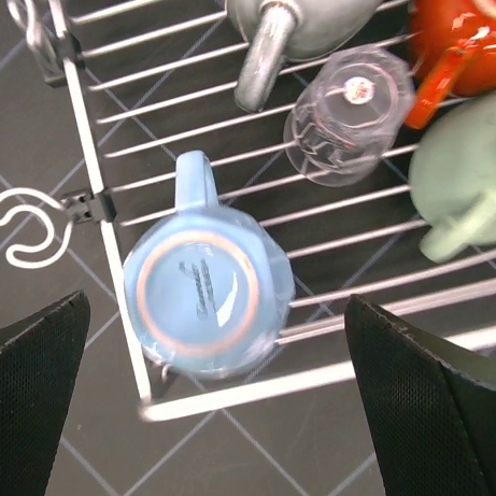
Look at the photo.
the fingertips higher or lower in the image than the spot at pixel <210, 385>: Higher.
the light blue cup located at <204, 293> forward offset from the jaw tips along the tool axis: 0.8cm.
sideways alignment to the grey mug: Right by 3.5cm.
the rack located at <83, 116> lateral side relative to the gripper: Left.
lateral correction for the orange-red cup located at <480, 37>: Right by 13.2cm.
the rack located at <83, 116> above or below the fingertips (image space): Above.
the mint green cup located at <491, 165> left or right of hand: Right.
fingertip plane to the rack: 14.4cm.
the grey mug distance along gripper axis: 13.1cm.
